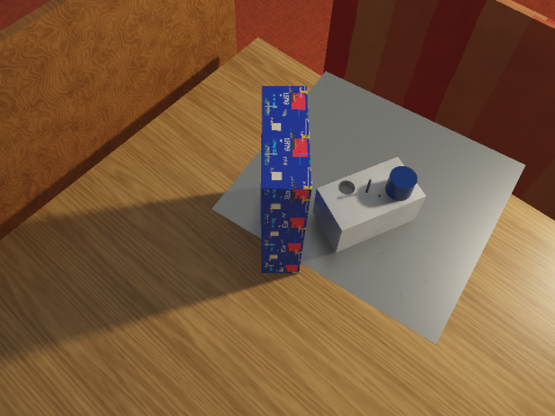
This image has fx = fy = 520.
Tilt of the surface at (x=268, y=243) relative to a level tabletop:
90 degrees
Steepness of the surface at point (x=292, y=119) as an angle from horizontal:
0 degrees
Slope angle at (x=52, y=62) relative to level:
90 degrees
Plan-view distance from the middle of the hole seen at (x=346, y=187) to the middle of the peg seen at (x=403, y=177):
8 centimetres
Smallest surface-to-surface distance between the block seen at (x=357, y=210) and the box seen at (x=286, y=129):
3 centimetres
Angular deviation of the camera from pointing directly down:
30 degrees
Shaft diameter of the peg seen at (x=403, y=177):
4 centimetres
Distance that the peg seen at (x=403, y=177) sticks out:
4 centimetres
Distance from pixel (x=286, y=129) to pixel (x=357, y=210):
22 centimetres
